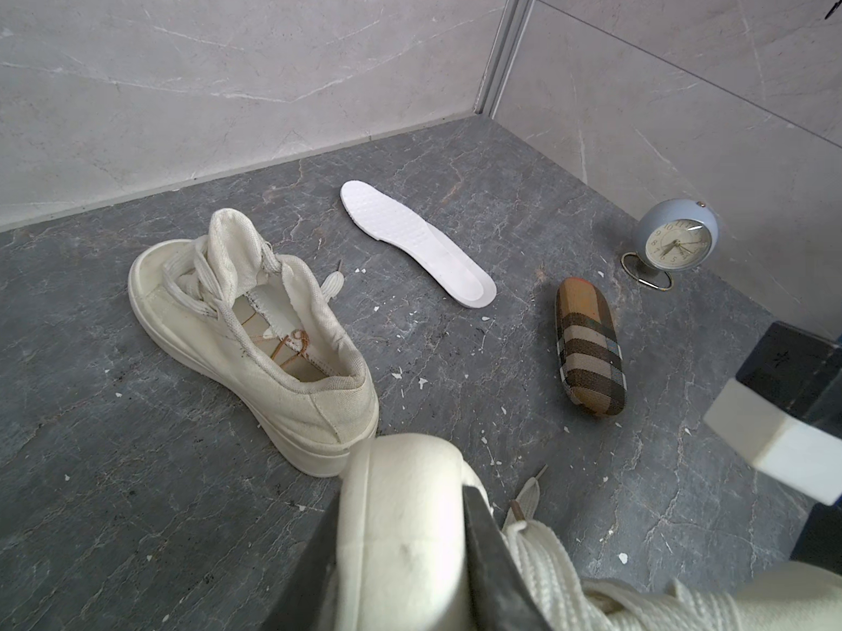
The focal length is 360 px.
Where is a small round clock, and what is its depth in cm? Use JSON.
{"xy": [676, 231], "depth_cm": 46.2}
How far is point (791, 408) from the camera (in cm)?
11.5
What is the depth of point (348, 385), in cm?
22.6
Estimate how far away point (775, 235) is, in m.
0.536
